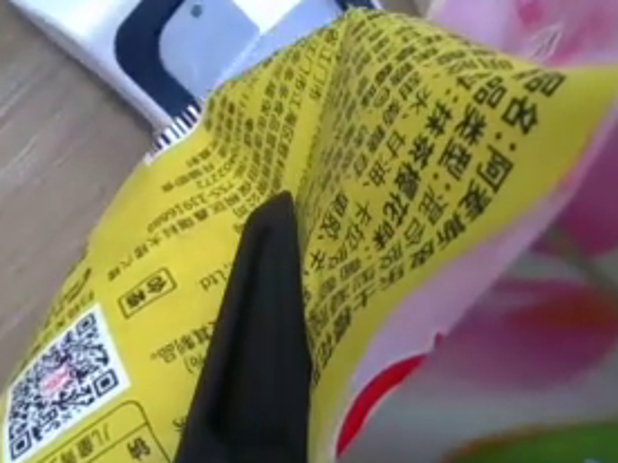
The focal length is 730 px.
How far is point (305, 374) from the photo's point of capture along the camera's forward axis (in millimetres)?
82

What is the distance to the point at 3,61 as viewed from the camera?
271 millimetres

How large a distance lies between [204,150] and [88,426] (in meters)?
0.058

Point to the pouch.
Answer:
[437,289]

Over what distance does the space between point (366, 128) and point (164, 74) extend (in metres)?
0.172

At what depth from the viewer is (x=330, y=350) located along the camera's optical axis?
0.075m

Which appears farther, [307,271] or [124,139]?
[124,139]

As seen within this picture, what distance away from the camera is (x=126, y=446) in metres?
0.098

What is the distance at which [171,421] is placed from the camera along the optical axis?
0.099 m

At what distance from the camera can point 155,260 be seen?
0.121m

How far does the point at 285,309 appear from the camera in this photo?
89 millimetres

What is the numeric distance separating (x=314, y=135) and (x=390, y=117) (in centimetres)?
3.6

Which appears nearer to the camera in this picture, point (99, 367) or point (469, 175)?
point (469, 175)

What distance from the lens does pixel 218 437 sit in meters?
0.077

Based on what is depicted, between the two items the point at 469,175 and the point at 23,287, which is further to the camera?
the point at 23,287

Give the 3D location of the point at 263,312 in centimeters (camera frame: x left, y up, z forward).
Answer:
(0.6, -1.0, 8.9)

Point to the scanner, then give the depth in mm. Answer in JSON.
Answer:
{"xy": [209, 7], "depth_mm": 248}

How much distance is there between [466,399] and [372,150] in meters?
0.036

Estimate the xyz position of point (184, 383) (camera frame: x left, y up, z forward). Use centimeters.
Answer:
(1.8, -2.2, 10.3)
